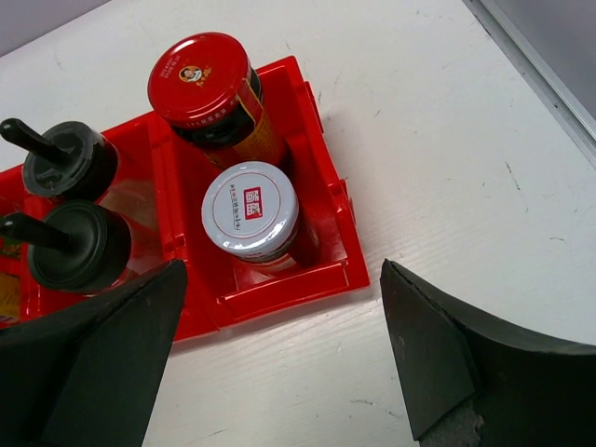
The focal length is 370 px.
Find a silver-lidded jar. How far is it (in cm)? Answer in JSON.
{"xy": [250, 209], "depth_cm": 22.2}
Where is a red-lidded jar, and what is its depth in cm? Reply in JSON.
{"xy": [200, 79], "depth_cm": 21.4}
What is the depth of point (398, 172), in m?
0.31
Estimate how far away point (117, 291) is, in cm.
10.7
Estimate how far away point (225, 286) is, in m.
0.28
